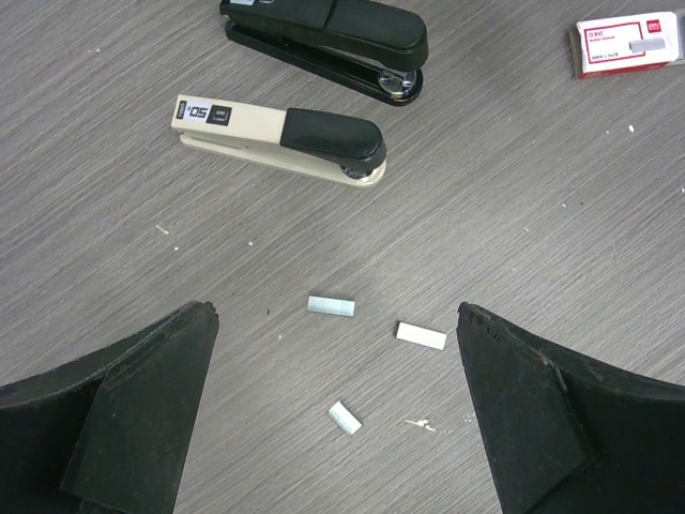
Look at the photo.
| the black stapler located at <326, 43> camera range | 27.2 centimetres |
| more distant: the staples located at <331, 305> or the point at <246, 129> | The staples located at <331, 305> |
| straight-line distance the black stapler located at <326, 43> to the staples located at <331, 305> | 18.0 centimetres |
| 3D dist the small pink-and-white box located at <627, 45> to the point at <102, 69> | 39.5 centimetres |
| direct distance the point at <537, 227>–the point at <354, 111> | 16.5 centimetres |
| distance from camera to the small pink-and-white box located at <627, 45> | 31.1 centimetres |
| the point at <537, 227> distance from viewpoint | 31.9 centimetres |
